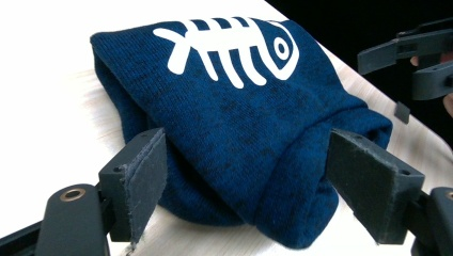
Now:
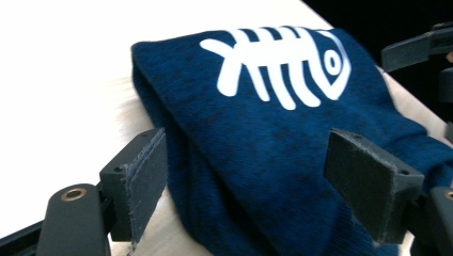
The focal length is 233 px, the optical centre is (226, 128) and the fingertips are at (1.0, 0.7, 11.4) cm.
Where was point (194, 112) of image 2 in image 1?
[146, 87]
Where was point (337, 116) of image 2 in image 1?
[281, 92]
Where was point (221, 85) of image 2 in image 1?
[171, 66]
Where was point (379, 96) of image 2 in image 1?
[327, 77]
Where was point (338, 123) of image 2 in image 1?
[282, 97]
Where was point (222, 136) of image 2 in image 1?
[171, 106]
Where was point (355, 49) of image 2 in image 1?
[303, 37]
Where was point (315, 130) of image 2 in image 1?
[261, 104]
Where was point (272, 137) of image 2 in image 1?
[220, 108]
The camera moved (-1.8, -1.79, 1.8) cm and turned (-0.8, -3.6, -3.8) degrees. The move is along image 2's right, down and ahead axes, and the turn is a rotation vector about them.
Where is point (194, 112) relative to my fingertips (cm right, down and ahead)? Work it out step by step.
In image 1: (146, 87)
Lens distortion: small
Without the rotation = (146, 87) rotated by (0.8, 3.6, 3.8) degrees = (165, 80)
Shift in y = 80 - 112 = -32 px
Pixels from centre = 80 - 128 = -48 px
Depth = (focal length * move down - pixels from centre * move ahead) / shift = (233 * (-1.79) - (-48) * 1.8) / (-32) = (-417.07 - (-86.4)) / (-32) = -330.67 / (-32) = 10.3 cm
Right of the camera = (x - centre x) * depth / focal length = (194 - 226) * 10.3 / 233 = -1.4 cm
Down from the camera = (y - centre y) * depth / focal length = (112 - 128) * 10.3 / 233 = -0.7 cm
From the fingertips = (right, down, depth) - fingertips = (-1.4, -0.7, 10.3) - (1.0, 0.7, 11.4) = (-2.4, -1.4, -1.1) cm
Would closing now pinch that exact spot? maybe
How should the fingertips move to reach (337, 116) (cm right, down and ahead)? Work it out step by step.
In image 1: (281, 92)
Lens distortion: small
Without the rotation = (281, 92) rotated by (0.8, 3.6, 3.8) degrees = (299, 92)
Shift in x = 299 - 337 = -38 px
Pixels from centre = 299 - 226 = 73 px
Depth = (focal length * move right - pixels from centre * move ahead) / shift = (233 * (-1.8) - 73 * 1.8) / (-38) = (-419.4 - 131.4) / (-38) = -550.8 / (-38) = 14.5 cm
Right of the camera = (x - centre x) * depth / focal length = (337 - 226) * 14.5 / 233 = 6.9 cm
Down from the camera = (y - centre y) * depth / focal length = (116 - 128) * 14.5 / 233 = -0.7 cm
From the fingertips = (right, down, depth) - fingertips = (6.9, -0.7, 14.5) - (1.0, 0.7, 11.4) = (5.9, -1.4, 3.1) cm
Would closing now pinch that exact spot? no
